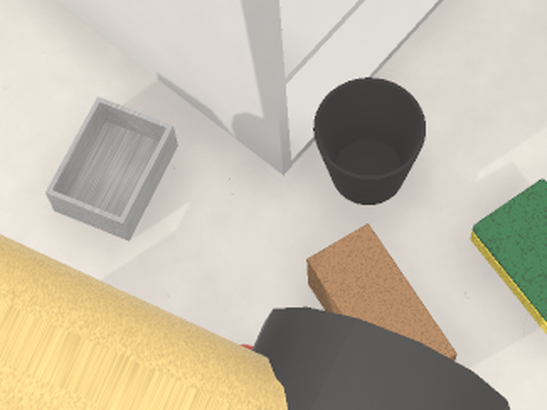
Input: What depth would a depth sensor at the camera report for the cup @ [369, 138]? Tell me briefly.
Output: Approximately 1207 mm.
Input: I want to know how far the surface at [103, 165] is from the camera. Tell me briefly.
Output: Roughly 1210 mm from the viewpoint.
Input: Is the tray @ [113, 168] less than 600 mm from the camera?
Output: No.
Input: Is the surface at [446, 409] in excess of 290 mm from the lens?
Output: Yes.
Input: Depth of the surface at [315, 328] from the viewer? Tell me briefly.
Output: That's 550 mm.
Input: dist the cup @ [369, 138] to the tray @ [113, 168]? Tell me briefly.
Output: About 212 mm apart.
Input: Tell me how far into the scene the surface at [142, 147] sits, measured from the camera. Tell me briefly.
Output: The camera is 1215 mm from the surface at [142, 147].
